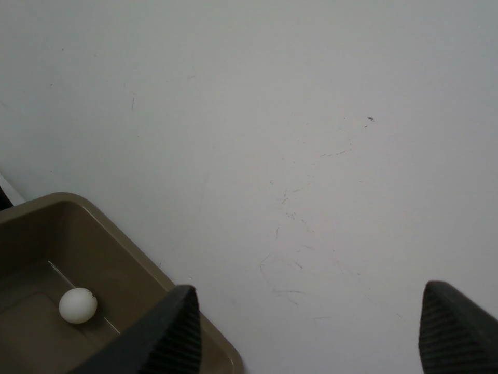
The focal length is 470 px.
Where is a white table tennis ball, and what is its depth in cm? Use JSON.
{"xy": [77, 305], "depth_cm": 52.6}
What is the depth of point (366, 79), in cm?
40.6
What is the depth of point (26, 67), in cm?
55.8
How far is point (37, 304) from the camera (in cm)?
53.9
